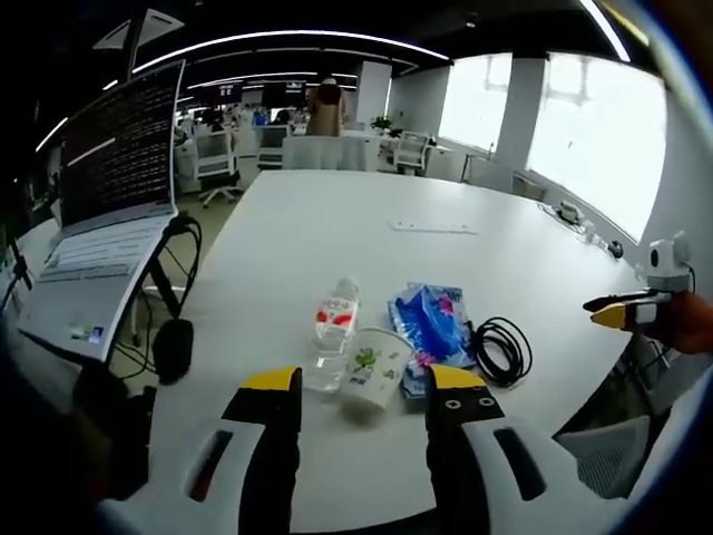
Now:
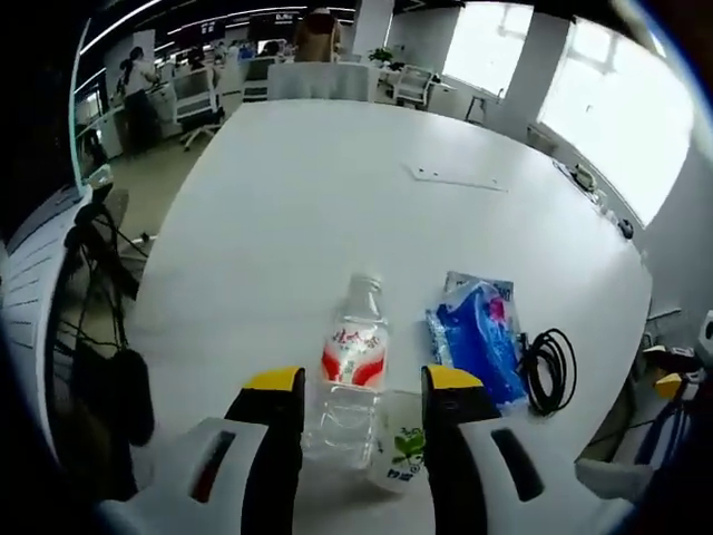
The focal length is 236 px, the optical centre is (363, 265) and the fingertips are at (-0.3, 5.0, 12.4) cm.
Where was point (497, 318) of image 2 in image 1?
[446, 311]
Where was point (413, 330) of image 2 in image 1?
[381, 318]
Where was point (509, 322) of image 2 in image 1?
[458, 315]
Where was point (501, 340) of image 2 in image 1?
[451, 326]
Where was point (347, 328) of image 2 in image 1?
[332, 298]
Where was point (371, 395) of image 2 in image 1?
[343, 331]
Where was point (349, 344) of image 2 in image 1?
[332, 306]
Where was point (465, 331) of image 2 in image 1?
[417, 317]
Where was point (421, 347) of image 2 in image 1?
[386, 328]
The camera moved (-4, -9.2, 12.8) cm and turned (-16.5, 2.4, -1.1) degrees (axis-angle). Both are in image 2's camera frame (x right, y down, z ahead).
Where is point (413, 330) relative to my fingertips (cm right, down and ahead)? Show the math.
Same point in image 1: (381, 318)
Lens distortion: small
With the camera's turn undone = (381, 318) rotated by (16.5, -2.4, 1.1) degrees = (370, 249)
Parallax in y = 249 - 330 = -81 px
Pixels from centre = 249 - 265 = -16 px
Depth = (focal length * move down - pixels from centre * move ahead) / parallax = (236 * (-9.2) - (-16) * 12.8) / (-81) = (-2171.2 - (-204.8)) / (-81) = -1966.4 / (-81) = 24.3 cm
Right of the camera ≈ 5.4 cm
Down from the camera ≈ 7.0 cm
From the fingertips = (right, down, depth) - fingertips = (5.4, 7.0, 24.3) - (-0.3, 5.0, 12.4) = (5.7, 2.0, 11.9) cm
Would closing now pinch that exact spot? no
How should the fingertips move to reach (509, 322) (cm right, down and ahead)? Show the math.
Same point in image 1: (458, 315)
Lens distortion: too large to triangulate
Estimated depth ≈ 24.6 cm
Right of the camera ≈ 18.2 cm
Down from the camera ≈ 7.1 cm
From the fingertips = (right, down, depth) - fingertips = (18.2, 7.1, 24.6) - (-0.3, 5.0, 12.4) = (18.5, 2.1, 12.2) cm
Would closing now pinch that exact spot? no
